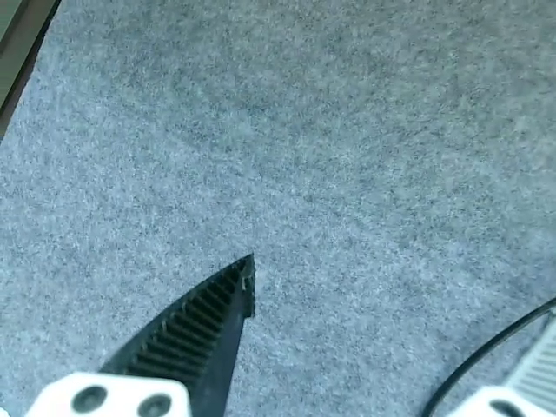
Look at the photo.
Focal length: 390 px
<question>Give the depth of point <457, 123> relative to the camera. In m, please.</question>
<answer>Around 0.205 meters</answer>
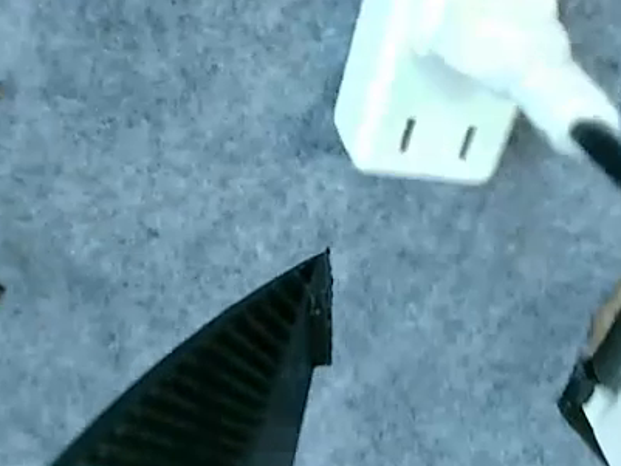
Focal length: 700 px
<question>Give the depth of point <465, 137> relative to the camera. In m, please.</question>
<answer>Around 0.130 meters</answer>
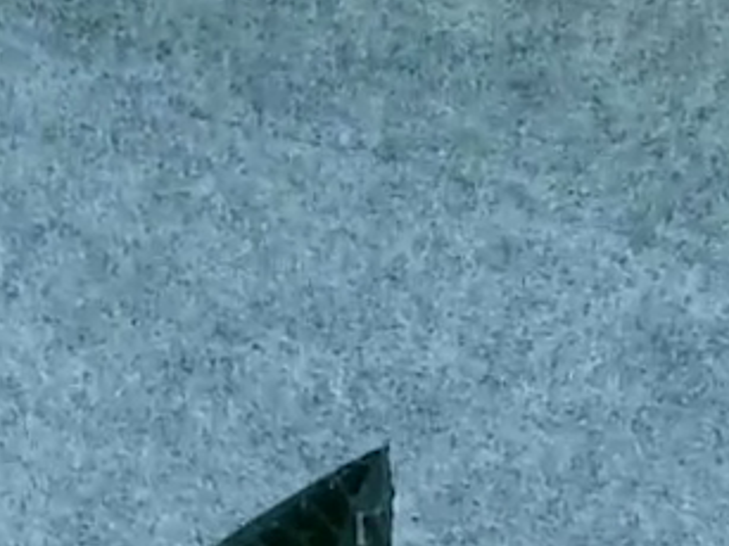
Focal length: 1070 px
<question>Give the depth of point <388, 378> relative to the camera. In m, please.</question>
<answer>Around 0.228 meters</answer>
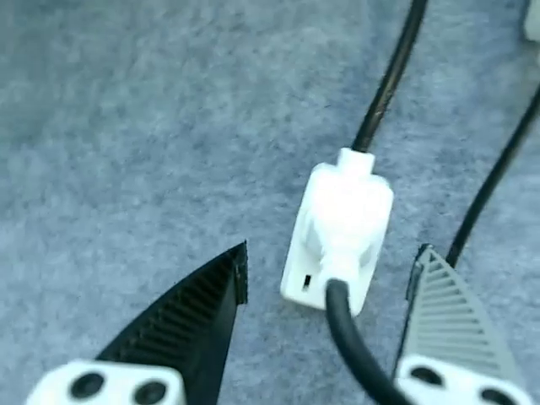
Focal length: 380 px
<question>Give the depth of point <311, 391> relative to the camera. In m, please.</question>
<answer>Around 0.165 meters</answer>
